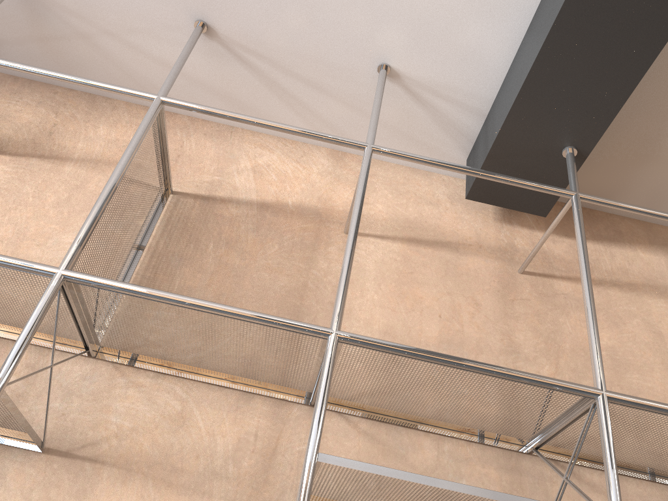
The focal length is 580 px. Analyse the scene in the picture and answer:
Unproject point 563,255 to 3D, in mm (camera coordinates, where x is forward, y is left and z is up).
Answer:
(1901, -753, -20)

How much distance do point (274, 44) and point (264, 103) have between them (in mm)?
230

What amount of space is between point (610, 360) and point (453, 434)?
1.86ft

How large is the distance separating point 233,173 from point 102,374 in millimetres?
764

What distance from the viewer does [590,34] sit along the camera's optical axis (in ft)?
4.50

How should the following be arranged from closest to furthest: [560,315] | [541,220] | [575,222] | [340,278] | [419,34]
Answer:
[340,278] < [575,222] < [419,34] < [560,315] < [541,220]

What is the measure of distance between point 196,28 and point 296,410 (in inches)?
44.5

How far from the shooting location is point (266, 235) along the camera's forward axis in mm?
1763

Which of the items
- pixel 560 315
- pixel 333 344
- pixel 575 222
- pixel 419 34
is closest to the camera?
pixel 333 344

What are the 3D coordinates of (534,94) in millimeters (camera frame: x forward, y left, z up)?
(1520, -527, 407)

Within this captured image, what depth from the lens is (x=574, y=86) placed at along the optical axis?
1.48 m

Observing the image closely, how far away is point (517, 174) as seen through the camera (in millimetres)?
1744

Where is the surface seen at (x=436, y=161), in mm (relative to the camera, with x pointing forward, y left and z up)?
(1521, -270, 231)

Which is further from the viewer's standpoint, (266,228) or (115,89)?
(266,228)

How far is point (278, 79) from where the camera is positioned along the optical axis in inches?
72.5

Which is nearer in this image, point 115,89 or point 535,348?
point 115,89

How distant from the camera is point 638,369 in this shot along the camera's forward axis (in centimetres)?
168

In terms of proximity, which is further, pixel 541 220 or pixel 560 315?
pixel 541 220

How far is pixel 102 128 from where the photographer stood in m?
1.92

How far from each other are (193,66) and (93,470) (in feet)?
4.01

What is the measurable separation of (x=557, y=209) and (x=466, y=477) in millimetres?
1038

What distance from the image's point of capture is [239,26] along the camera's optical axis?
1716 mm

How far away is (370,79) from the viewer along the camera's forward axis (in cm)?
179
